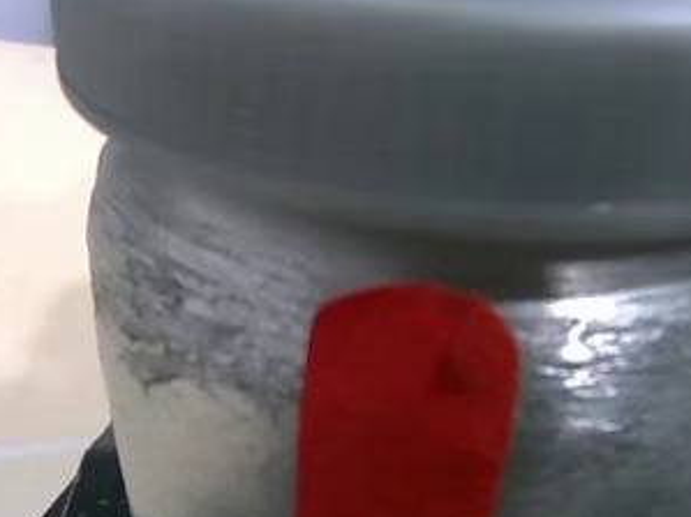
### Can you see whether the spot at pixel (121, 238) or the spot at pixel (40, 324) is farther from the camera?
The spot at pixel (40, 324).

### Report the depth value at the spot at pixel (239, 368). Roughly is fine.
About 6 centimetres.

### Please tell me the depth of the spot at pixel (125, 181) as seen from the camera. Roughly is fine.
About 6 centimetres.

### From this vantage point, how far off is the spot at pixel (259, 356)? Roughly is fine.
About 6 centimetres.

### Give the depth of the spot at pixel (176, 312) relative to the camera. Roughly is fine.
About 6 centimetres.

